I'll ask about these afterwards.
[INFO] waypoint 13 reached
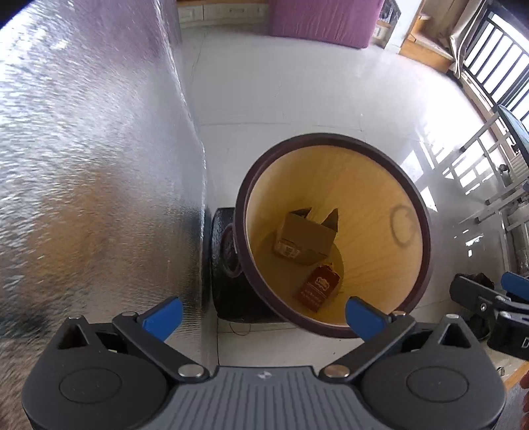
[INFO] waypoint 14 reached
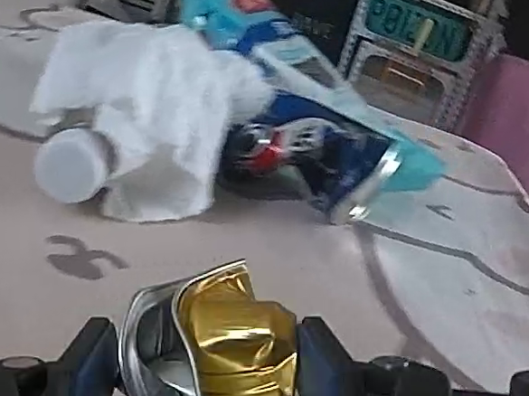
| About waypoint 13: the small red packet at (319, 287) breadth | 2.1 in |
